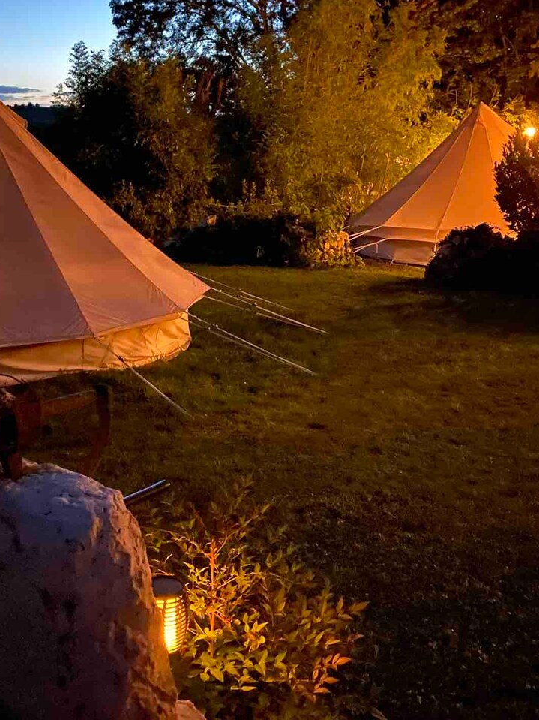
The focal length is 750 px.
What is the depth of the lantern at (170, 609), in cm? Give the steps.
Endpoints: (161, 574), (178, 651)
Physical size ≈ 25.3 cm
Size in the image = √((178 − 161)² + (651 − 574)²) = 79 px
Depth = focal length × physical size ÷ size in the image = 750 × 25.3 ÷ 79 = 240.2 cm
